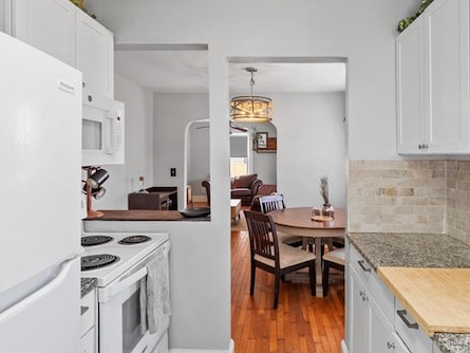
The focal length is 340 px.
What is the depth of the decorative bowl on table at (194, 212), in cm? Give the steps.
Opposite edges: (179, 213), (210, 211)
True size ≈ 21.0 cm
Size in pixels = sqrt((210 - 179)^2 + (213 - 211)^2) = 31 px
Distance = focal length * true size / size in pixels = 340 * 21.0 / 31 = 230.3 cm
